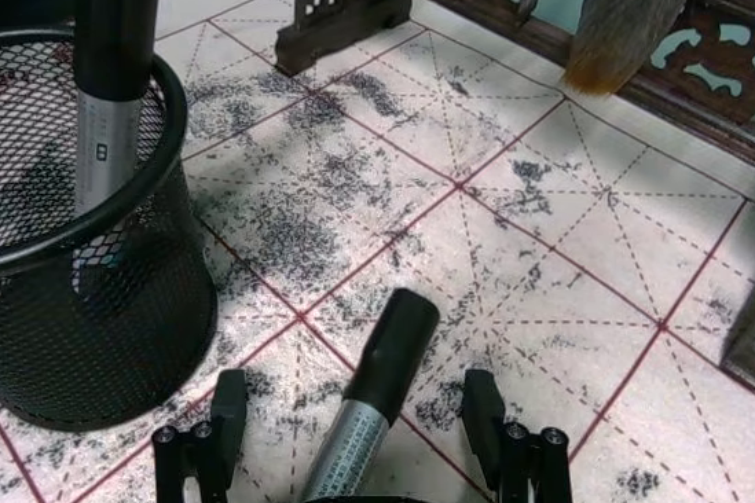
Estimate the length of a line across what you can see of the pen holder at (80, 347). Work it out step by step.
Actual size ≈ 12.1 cm
Edge pixels: (54, 29), (54, 428)
Size in the image = 428 - 29 = 399 px
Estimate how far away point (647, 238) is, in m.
0.230
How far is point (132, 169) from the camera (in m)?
0.148
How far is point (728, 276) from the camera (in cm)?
21.8
